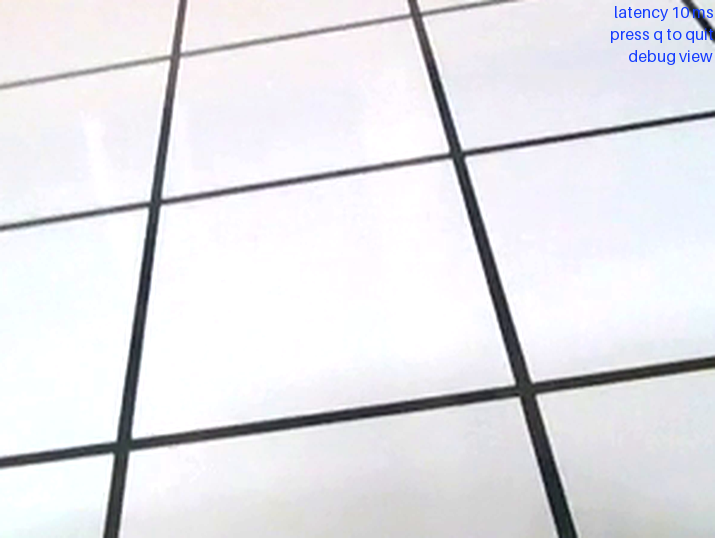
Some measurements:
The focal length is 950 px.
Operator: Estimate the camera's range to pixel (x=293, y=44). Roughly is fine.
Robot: ~379 millimeters
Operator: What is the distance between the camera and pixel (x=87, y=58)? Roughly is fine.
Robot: ~393 millimeters
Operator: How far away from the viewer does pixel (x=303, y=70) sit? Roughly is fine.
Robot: ~361 millimeters
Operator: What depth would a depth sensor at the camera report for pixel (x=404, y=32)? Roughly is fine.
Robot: ~373 millimeters
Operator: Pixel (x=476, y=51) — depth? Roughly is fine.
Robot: ~354 millimeters
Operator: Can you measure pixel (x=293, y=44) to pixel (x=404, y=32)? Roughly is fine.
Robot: ~44 millimeters
